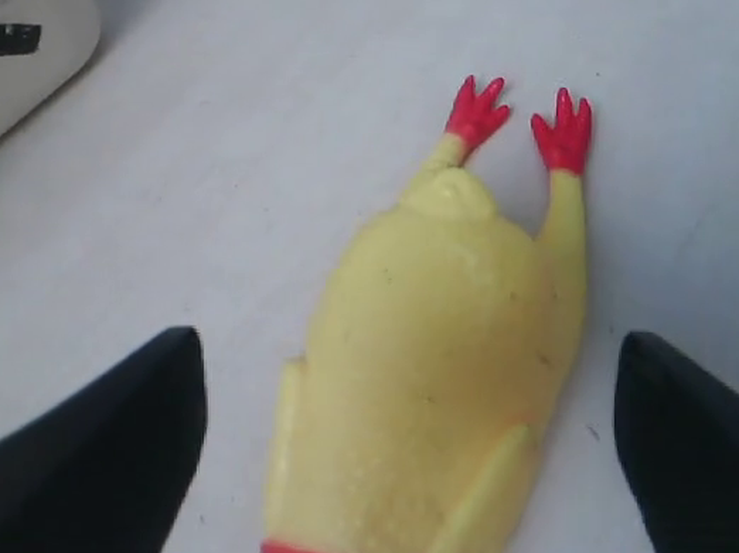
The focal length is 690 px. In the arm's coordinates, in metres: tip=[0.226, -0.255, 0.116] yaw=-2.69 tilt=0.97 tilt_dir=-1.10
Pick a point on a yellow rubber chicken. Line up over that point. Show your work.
Yellow rubber chicken: at (425, 385)
Going straight down, the gripper lands at: (417, 487)
Gap right in the picture ≈ 0.002 m
Gap up in the picture ≈ 0.023 m
Picture right, in the arm's axes = (cos(yaw), sin(yaw)) = (cos(-2.69), sin(-2.69)) = (-0.900, -0.436)
Picture up, in the arm's axes = (-sin(yaw), cos(yaw)) = (0.436, -0.900)
Move = gap right · picture right + gap up · picture up = 0.002 · (-0.900, -0.436) + 0.023 · (0.436, -0.900) = (0.008, -0.022) m
New position = tip + move = (0.226, -0.255) + (0.008, -0.022) = (0.234, -0.277) m
Distance to move = √(0.008² + (-0.022)²) = 0.023 m
Already lined up (within 0.02 m)? 0.023 ≥ 0.02, so no
